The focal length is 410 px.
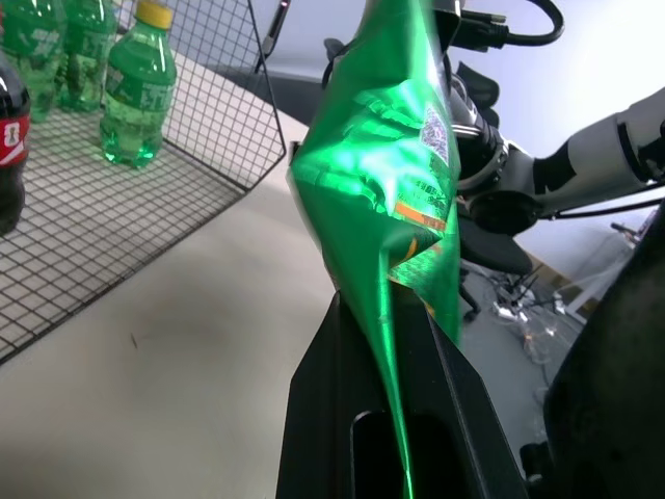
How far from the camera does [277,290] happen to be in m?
0.380

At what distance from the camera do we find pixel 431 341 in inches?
2.70

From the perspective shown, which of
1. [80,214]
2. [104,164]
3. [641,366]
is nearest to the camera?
[641,366]

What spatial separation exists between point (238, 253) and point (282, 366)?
12.8cm

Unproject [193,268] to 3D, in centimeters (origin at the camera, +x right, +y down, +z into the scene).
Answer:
(-11.9, 1.3, 35.0)

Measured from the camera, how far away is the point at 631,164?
0.323 m

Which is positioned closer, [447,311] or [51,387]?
[447,311]

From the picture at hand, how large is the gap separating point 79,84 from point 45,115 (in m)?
0.051

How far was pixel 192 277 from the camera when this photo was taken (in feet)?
1.120

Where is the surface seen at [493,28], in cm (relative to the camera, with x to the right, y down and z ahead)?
(8.4, -11.7, 20.9)

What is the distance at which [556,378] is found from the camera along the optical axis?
0.315 m

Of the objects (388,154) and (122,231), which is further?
(122,231)

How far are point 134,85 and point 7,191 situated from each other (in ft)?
0.499

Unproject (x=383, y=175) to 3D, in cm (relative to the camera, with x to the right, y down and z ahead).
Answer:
(1.2, -1.8, 9.5)

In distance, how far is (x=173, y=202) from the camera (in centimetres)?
40.5

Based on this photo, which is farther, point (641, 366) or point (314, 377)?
point (641, 366)

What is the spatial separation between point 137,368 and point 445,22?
10.68 inches

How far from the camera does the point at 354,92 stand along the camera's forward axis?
107 mm

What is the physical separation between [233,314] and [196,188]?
178 mm

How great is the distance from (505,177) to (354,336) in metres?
0.358

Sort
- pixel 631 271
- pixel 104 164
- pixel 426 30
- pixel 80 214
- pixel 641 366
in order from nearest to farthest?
pixel 426 30, pixel 641 366, pixel 631 271, pixel 80 214, pixel 104 164

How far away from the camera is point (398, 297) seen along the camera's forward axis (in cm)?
8.0

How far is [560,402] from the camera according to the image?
29.1cm
